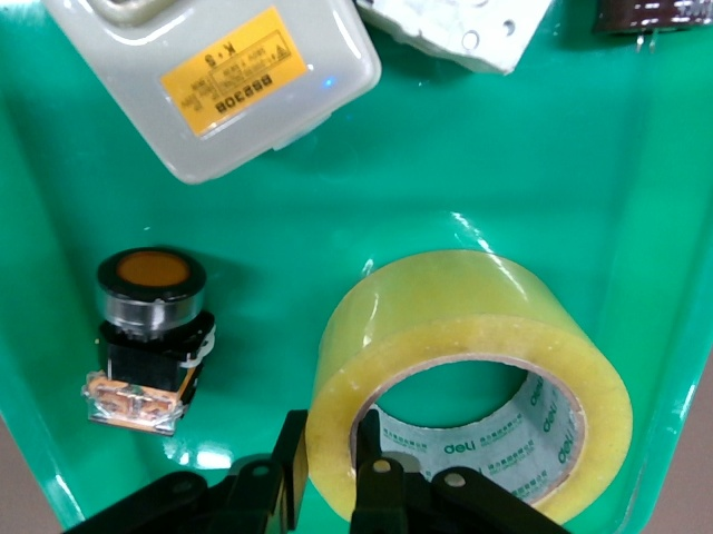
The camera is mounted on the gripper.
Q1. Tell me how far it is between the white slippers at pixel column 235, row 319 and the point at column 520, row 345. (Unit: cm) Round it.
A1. The camera can't see the white slippers from here.

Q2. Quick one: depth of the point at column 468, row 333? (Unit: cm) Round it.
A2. roughly 13 cm

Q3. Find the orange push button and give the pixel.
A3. column 149, row 324

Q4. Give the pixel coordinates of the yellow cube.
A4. This photo doesn't show any yellow cube.

